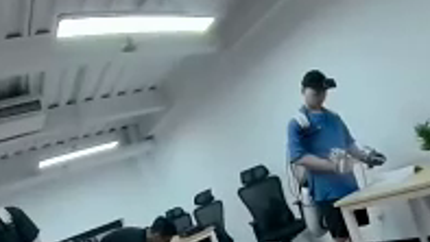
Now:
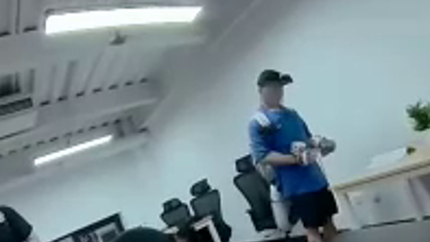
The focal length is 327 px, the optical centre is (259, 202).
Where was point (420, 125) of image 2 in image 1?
[427, 144]
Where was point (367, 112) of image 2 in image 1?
[376, 127]
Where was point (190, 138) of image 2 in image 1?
[196, 147]
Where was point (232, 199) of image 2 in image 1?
[235, 210]
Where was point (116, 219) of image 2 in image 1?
[118, 225]
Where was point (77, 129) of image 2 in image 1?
[83, 134]
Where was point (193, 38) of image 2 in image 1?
[204, 48]
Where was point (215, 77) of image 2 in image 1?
[223, 88]
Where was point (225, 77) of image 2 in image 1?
[234, 88]
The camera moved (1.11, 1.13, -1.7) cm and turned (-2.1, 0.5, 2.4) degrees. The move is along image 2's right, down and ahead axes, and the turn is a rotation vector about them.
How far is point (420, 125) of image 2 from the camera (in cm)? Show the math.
Match in image 1: (427, 144)
Lens distortion: too large to triangulate
Estimated depth ≈ 205.3 cm
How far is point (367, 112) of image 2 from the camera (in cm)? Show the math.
Match in image 1: (376, 127)
Lens distortion: too large to triangulate
Estimated depth ≈ 273.9 cm
